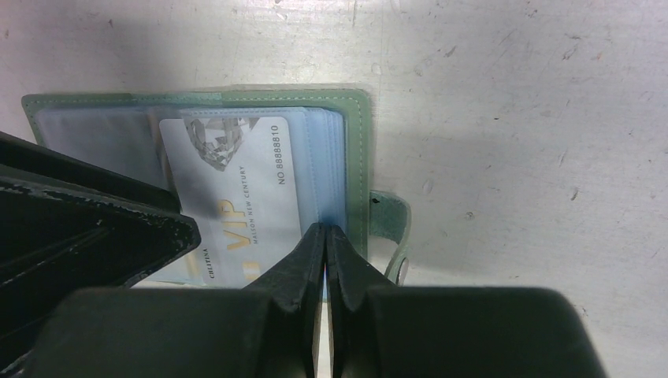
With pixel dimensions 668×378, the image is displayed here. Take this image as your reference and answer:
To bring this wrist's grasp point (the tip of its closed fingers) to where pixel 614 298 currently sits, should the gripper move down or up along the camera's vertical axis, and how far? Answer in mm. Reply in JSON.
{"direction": "down", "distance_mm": 28}

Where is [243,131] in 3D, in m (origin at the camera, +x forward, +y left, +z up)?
(0.133, 0.034, 0.022)

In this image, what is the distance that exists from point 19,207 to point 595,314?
217 mm

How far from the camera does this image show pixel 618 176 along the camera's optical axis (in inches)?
4.81

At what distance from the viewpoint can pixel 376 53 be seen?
4.80 inches

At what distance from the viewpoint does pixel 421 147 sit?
13.3 centimetres

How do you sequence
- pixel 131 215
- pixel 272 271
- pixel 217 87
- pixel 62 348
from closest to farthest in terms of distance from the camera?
pixel 62 348 → pixel 272 271 → pixel 131 215 → pixel 217 87

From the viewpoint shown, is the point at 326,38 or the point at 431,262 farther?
the point at 431,262

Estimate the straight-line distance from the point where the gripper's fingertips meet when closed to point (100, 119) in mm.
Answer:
110

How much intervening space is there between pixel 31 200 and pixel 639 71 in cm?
19.0

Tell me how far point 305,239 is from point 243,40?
79mm

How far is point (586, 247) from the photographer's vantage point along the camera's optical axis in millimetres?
136

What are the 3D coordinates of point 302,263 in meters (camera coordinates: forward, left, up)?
(0.096, 0.008, -0.021)

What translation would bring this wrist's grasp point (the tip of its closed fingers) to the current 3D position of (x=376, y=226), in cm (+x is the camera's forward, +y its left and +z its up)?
(0.0, -2.3, 0.2)

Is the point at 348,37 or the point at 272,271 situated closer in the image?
the point at 272,271

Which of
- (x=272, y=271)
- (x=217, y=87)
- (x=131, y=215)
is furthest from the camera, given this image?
(x=217, y=87)

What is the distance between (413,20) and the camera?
0.115 meters

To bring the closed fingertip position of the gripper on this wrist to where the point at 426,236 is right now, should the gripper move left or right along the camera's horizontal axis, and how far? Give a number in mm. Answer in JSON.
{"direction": "right", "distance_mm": 44}

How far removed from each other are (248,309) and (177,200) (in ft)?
0.449

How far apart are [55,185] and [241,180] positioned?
0.062 m

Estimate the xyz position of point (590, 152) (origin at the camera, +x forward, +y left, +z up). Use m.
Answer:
(0.121, -0.093, 0.013)

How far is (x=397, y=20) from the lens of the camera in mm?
116

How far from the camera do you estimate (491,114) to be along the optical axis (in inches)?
4.82

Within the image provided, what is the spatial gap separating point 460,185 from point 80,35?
169 millimetres

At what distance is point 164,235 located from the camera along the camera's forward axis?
0.425 ft

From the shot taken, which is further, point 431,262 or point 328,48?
point 431,262

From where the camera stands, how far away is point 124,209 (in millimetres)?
117
